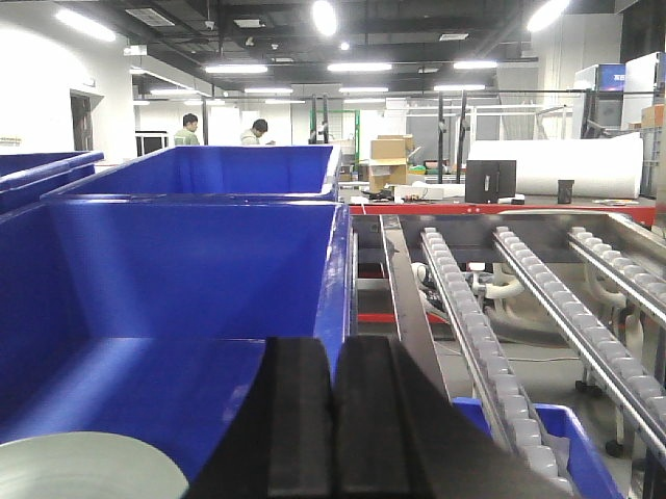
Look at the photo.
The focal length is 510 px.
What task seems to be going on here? Handling a dish at a blue bin
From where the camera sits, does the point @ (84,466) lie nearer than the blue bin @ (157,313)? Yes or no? Yes.
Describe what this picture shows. A gripper's dark fingers point into a bright indoor workspace with blue bins and a pale round dish on the left, metal roller tracks on the right, and two people in the background.
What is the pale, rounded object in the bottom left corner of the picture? A plate or shallow dish
